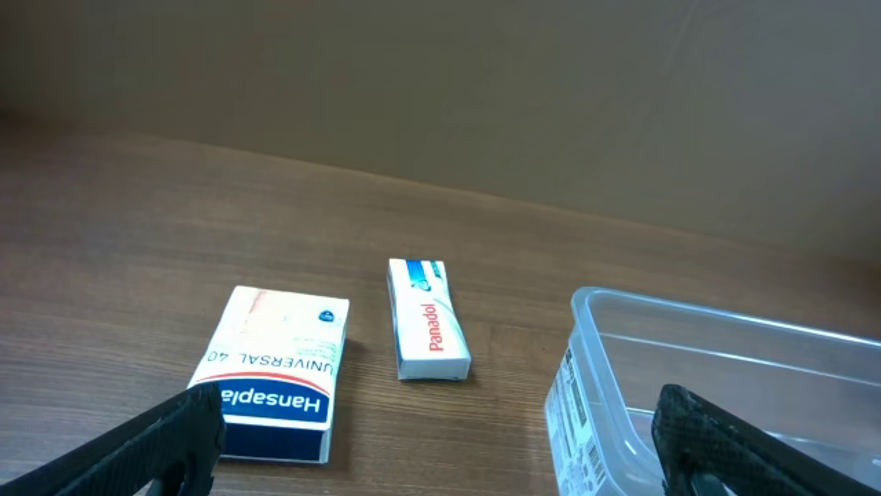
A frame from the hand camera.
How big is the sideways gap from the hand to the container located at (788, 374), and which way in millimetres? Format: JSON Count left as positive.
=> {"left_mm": -232}
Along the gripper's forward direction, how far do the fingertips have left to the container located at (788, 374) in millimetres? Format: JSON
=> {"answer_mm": 158}
